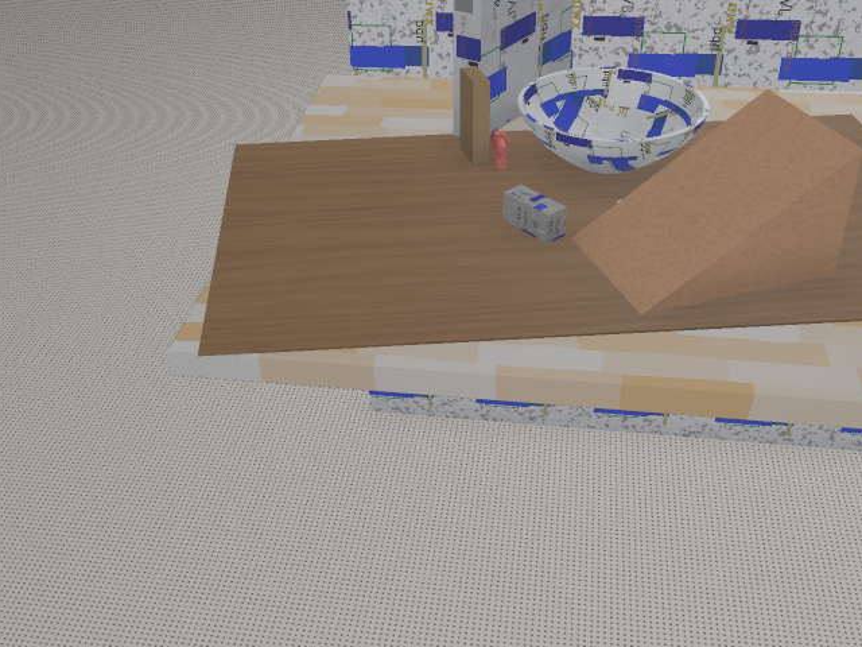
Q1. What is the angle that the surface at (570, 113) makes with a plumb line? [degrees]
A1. 47

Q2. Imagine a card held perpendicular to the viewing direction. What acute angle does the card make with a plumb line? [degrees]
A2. 35

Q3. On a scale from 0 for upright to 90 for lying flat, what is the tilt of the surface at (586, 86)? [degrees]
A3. 33

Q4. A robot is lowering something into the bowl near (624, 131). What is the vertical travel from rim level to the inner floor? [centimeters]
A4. 5.8

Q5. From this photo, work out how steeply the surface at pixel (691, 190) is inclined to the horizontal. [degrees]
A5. 33

